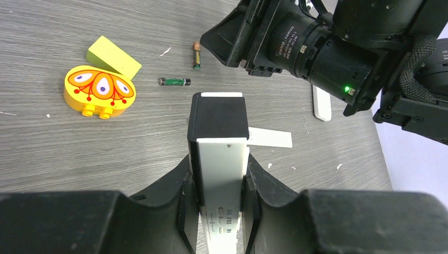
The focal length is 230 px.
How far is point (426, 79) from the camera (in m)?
0.178
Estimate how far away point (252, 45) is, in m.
0.243
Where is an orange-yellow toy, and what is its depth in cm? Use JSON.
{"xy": [100, 92], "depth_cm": 22.2}
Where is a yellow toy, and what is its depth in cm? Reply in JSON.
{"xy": [106, 55], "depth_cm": 24.1}
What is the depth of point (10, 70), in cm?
21.0
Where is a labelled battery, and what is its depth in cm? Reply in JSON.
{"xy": [175, 82], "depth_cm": 30.3}
